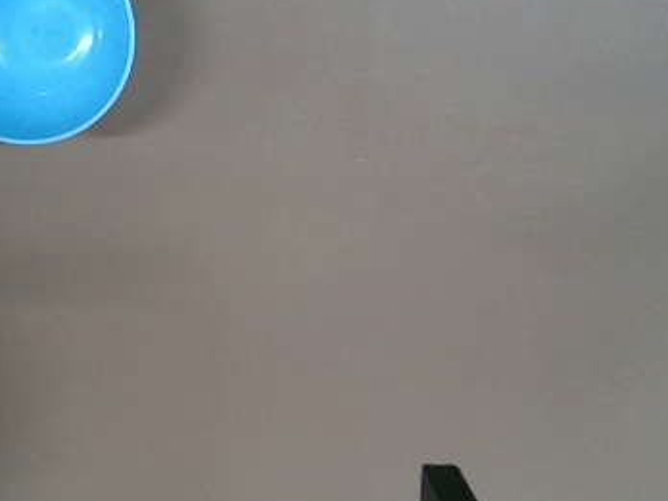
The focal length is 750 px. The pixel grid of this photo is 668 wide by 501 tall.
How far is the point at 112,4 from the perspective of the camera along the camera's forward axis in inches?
16.98

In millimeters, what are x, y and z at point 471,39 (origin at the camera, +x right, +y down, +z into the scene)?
(93, -145, 512)

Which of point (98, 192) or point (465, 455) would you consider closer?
point (98, 192)

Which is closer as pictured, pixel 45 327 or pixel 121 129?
pixel 121 129

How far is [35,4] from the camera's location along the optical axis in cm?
44.5

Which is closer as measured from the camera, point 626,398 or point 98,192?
point 98,192

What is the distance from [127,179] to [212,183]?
0.06m

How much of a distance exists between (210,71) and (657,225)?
350 millimetres

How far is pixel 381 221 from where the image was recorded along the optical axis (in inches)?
21.48

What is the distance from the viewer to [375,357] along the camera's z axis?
0.58 meters

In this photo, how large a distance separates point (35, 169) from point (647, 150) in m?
0.44

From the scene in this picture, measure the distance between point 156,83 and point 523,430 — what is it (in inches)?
15.56

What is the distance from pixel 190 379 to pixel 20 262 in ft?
0.51

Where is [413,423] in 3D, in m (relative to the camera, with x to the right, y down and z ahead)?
(0.061, 0.135, 0.606)

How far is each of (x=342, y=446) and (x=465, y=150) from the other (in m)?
0.25

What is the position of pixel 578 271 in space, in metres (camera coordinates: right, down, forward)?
(0.182, 0.015, 0.585)

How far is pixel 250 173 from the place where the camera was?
1.701ft

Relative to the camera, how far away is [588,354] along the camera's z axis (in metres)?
0.61

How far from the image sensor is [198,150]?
0.51 metres

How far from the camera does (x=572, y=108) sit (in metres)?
0.54

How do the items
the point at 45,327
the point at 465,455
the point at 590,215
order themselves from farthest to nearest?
the point at 465,455
the point at 590,215
the point at 45,327

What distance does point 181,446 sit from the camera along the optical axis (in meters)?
0.58

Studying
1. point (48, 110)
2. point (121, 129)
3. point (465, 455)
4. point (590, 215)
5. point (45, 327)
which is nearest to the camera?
point (48, 110)
